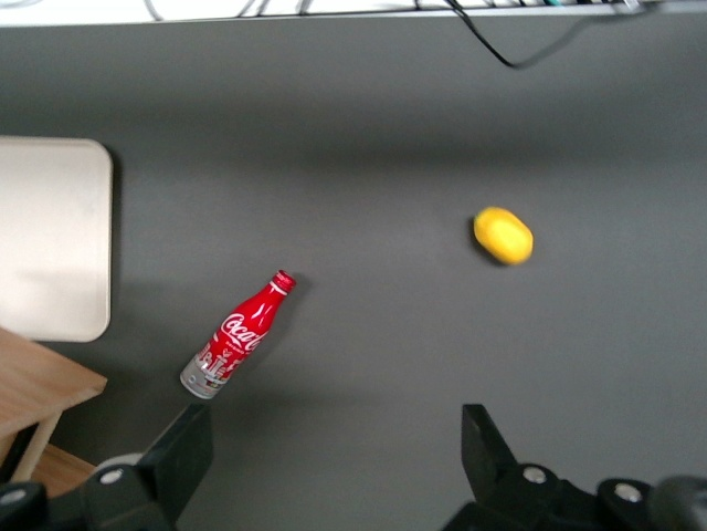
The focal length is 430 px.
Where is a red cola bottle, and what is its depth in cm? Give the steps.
Location: (239, 335)
Edges: (190, 392), (290, 276)
Size in the image = √((290 - 190)² + (392 - 276)²) = 153 px
Real size ≈ 19.6 cm
Depth = focal length · real size / size in the image = 430 · 19.6 / 153 = 55.1 cm
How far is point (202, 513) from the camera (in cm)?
58.8
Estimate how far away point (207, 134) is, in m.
0.567
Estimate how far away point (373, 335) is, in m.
0.576
